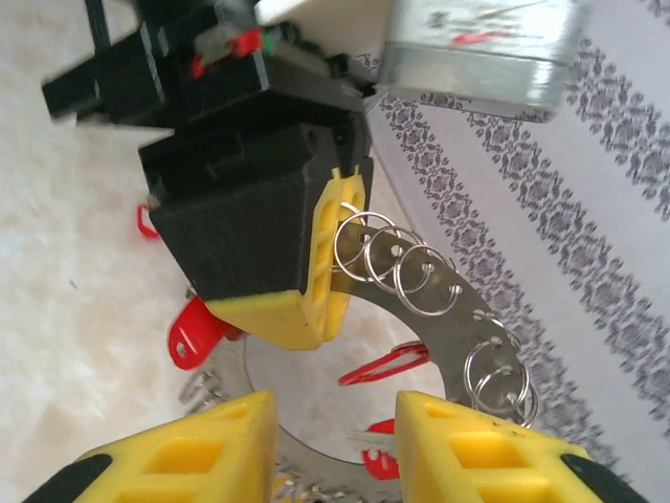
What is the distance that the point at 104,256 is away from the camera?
340 millimetres

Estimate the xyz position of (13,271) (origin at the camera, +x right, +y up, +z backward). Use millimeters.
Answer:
(-229, -11, -289)

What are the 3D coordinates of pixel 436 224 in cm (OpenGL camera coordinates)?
(18.4, 5.7, -75.3)

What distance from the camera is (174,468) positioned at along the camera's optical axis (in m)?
0.072

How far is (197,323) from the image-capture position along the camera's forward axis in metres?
0.159

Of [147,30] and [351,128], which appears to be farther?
[351,128]

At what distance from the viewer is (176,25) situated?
0.093 meters

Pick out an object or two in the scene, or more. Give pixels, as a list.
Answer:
- flat grey metal ring [461, 314]

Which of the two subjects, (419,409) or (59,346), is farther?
(59,346)

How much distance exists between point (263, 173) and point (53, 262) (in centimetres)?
27.4

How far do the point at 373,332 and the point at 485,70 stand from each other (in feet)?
1.453

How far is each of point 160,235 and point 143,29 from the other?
6.1 cm

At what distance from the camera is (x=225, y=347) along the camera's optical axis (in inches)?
7.34

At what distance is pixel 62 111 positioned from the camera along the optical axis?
10.6 centimetres

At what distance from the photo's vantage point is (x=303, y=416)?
14.98 inches

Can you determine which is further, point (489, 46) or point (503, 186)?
point (503, 186)

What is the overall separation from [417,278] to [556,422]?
0.570 metres

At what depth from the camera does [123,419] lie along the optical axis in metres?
0.284
